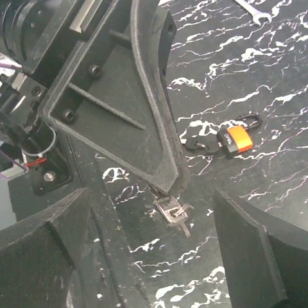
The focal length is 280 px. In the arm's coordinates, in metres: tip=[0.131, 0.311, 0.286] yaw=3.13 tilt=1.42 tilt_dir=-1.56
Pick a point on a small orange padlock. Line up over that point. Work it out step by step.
Small orange padlock: at (237, 139)
Where the gripper would land: (151, 192)
Offset right in the picture ≈ 0.098 m
Offset up in the picture ≈ 0.188 m
Picture right, in the arm's axes = (cos(yaw), sin(yaw)) = (cos(3.13), sin(3.13)) = (-1.000, 0.012)
Picture up, in the arm's axes = (-sin(yaw), cos(yaw)) = (-0.012, -1.000)
Move = offset right · picture right + offset up · picture up = 0.098 · (-1.000, 0.012) + 0.188 · (-0.012, -1.000) = (-0.100, -0.187) m
Goal = tip + move = (0.131, 0.311) + (-0.100, -0.187) = (0.031, 0.124) m
Distance to move = √((-0.100)² + (-0.187)²) = 0.212 m
Lined up before moving (within 0.02 m)? 0.212 ≥ 0.02, so no
